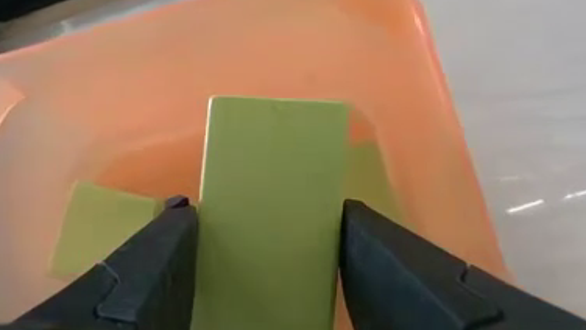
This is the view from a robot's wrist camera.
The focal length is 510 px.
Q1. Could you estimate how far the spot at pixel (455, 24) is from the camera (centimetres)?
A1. The camera is 19.4 centimetres from the spot at pixel (455, 24).

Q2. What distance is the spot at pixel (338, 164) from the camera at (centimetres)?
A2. I'd say 10.3 centimetres.

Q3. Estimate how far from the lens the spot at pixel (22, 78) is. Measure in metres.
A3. It's 0.142 metres away.

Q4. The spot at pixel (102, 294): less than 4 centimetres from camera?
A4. No

